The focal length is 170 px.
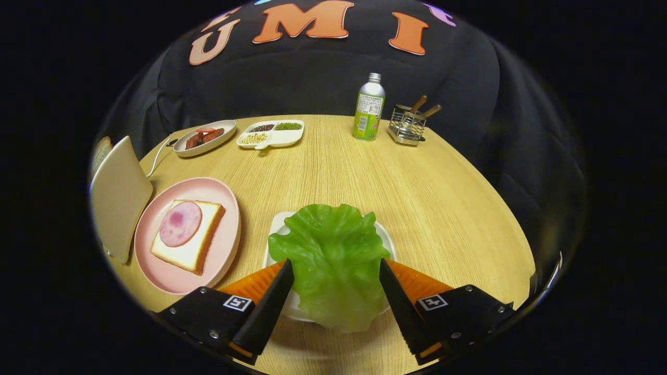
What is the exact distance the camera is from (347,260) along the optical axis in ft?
0.489

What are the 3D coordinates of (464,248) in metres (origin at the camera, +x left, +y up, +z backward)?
(-0.174, -0.085, -0.177)

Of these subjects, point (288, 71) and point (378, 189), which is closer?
point (378, 189)

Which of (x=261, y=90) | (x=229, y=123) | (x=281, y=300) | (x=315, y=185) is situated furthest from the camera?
(x=261, y=90)

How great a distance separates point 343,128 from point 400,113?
17.1 cm

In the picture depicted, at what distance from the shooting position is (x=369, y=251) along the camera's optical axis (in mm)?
157

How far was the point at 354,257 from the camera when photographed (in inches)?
5.97

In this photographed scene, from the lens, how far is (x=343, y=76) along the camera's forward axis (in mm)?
479

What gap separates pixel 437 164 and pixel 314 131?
0.322 metres

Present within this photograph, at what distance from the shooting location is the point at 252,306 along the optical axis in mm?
64

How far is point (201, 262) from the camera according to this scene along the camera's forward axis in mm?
127

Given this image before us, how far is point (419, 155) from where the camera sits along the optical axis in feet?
1.196

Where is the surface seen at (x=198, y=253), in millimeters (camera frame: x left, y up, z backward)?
(150, -73, -126)

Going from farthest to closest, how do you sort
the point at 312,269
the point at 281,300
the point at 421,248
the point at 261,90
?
the point at 261,90
the point at 421,248
the point at 312,269
the point at 281,300

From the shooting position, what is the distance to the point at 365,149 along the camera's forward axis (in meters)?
0.359

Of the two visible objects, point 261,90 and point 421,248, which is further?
point 261,90

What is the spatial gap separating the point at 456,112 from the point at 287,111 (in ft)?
2.410

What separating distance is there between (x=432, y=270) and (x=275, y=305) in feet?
0.547

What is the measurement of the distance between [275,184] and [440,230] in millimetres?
256

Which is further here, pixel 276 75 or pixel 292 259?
pixel 276 75

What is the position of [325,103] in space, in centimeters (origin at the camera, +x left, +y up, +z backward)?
(4.6, 40.3, -57.0)

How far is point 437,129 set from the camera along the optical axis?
622mm
